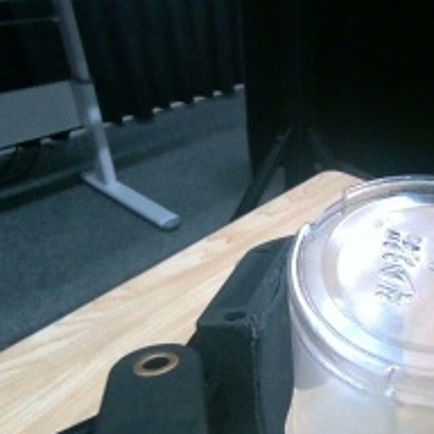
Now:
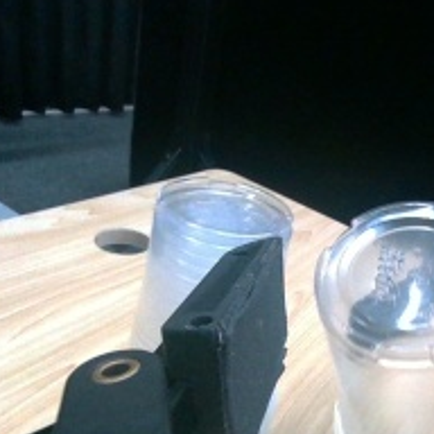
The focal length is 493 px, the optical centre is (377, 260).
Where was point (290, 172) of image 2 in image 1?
[395, 140]
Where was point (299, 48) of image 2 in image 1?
[390, 13]
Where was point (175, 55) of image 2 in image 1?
[273, 39]
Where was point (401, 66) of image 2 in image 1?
out of view
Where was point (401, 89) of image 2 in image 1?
out of view
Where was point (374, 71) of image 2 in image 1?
out of view
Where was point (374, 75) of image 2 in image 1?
out of view
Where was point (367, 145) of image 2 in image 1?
out of view
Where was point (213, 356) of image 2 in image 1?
on the gripper
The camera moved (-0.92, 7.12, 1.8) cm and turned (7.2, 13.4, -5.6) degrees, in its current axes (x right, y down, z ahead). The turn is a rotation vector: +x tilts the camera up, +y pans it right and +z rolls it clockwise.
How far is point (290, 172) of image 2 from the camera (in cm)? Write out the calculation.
Match in image 1: (395, 140)
Lens distortion: small
Without the rotation = (395, 140) rotated by (-7.2, -13.4, 5.6) degrees = (288, 199)
Parallax in y = 199 - 172 = 27 px
Pixels from centre = 199 - 260 = -61 px
Depth = (focal length × move down - pixels from centre × move ahead) / parallax = (493 × 7.12 - (-61) × 1.8) / 27 = (3510.16 - (-109.8)) / 27 = 3619.96 / 27 = 134.1 cm
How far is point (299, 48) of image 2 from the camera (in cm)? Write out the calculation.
Match in image 1: (390, 13)
Lens distortion: small
Without the rotation = (390, 13) rotated by (-7.2, -13.4, 5.6) degrees = (296, 80)
Parallax in y = 80 - 48 = 32 px
Pixels from centre = 80 - 260 = -180 px
Depth = (focal length × move down - pixels from centre × move ahead) / parallax = (493 × 7.12 - (-180) × 1.8) / 32 = (3510.16 - (-324)) / 32 = 3834.16 / 32 = 119.8 cm
